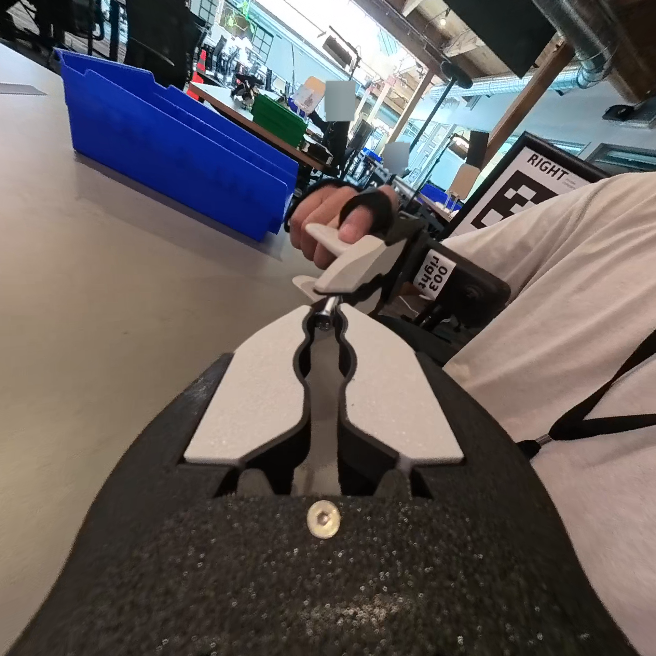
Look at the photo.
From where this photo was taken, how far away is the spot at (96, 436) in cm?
~16 cm
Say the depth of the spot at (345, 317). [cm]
~11 cm
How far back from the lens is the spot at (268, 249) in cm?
~45 cm
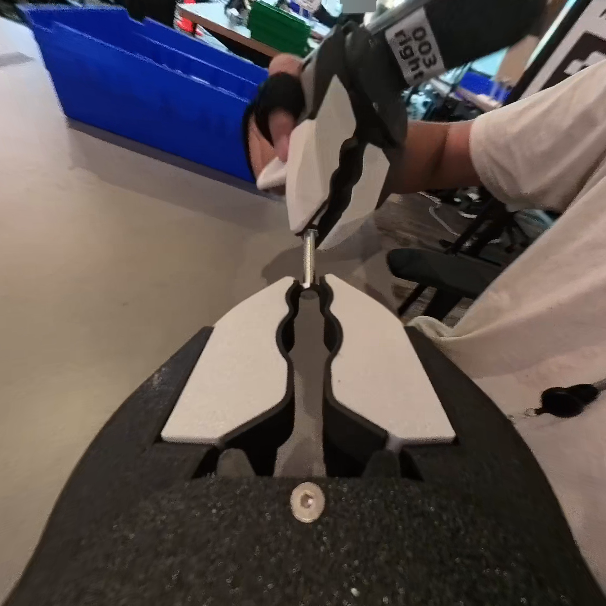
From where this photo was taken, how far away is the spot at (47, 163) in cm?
~32 cm
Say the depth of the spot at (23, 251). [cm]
~24 cm
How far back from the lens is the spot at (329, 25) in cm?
~249 cm
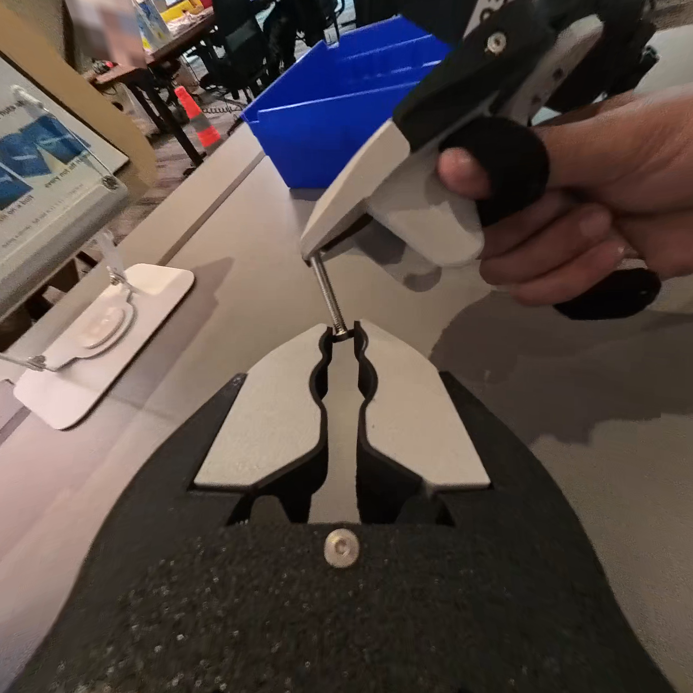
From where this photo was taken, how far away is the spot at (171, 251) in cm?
~45 cm
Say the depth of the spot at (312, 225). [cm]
~12 cm
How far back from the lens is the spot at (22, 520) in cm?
~26 cm
